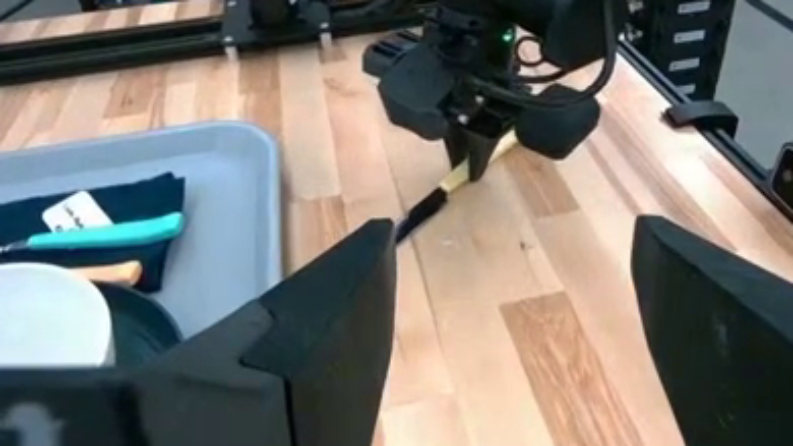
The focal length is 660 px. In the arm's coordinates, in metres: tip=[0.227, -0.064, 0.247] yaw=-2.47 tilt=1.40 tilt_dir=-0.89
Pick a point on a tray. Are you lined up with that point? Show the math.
Tray: at (222, 261)
Where the gripper would land, going straight down: below the picture
Offset right in the picture ≈ -0.190 m
Offset up in the picture ≈ 0.277 m
Picture right, in the arm's axes = (cos(yaw), sin(yaw)) = (cos(-2.47), sin(-2.47)) = (-0.783, -0.622)
Picture up, in the arm's axes = (-sin(yaw), cos(yaw)) = (0.622, -0.783)
Move = offset right × picture right + offset up × picture up = -0.190 × (-0.783, -0.622) + 0.277 × (0.622, -0.783) = (0.321, -0.099) m
Goal = tip + move = (0.227, -0.064) + (0.321, -0.099) = (0.548, -0.163) m
Distance to move = √(0.321² + (-0.099)²) = 0.336 m
Lined up (within 0.02 m)? 0.336 ≥ 0.02, so no
